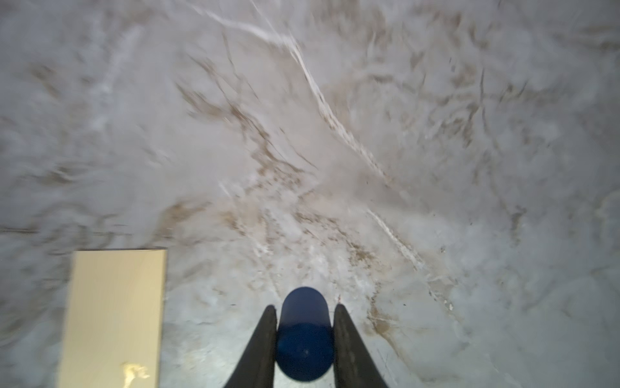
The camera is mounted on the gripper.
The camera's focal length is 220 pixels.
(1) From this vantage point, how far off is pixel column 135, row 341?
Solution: 221 millimetres.
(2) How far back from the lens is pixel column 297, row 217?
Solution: Looks like 222 millimetres.
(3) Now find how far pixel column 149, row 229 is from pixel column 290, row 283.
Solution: Approximately 165 millimetres.
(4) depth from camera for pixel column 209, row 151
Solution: That's 245 millimetres.
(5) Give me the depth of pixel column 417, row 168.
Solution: Approximately 216 millimetres.
